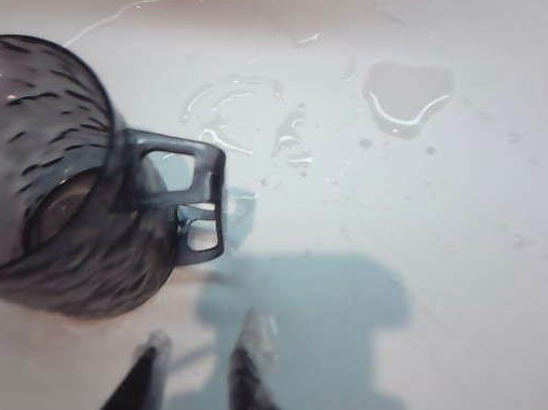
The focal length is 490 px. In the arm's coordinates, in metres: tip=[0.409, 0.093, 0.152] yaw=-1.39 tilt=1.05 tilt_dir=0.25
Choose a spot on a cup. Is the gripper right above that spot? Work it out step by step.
Cup: at (9, 178)
Going straight down, the gripper lands at: (251, 396)
Offset right in the image ≈ -0.091 m
Offset up in the image ≈ 0.071 m
Image right, in the arm's axes = (cos(yaw), sin(yaw)) = (cos(-1.39), sin(-1.39)) = (0.180, -0.984)
Image up, in the arm's axes = (-sin(yaw), cos(yaw)) = (0.984, 0.180)
Move = offset right × image right + offset up × image up = -0.091 × (0.180, -0.984) + 0.071 × (0.984, 0.180) = (0.053, 0.102) m
Goal = tip + move = (0.409, 0.093) + (0.053, 0.102) = (0.462, 0.195) m
Distance to move = √(0.053² + 0.102²) = 0.115 m
Lined up (within 0.02 m)? 0.115 ≥ 0.02, so no
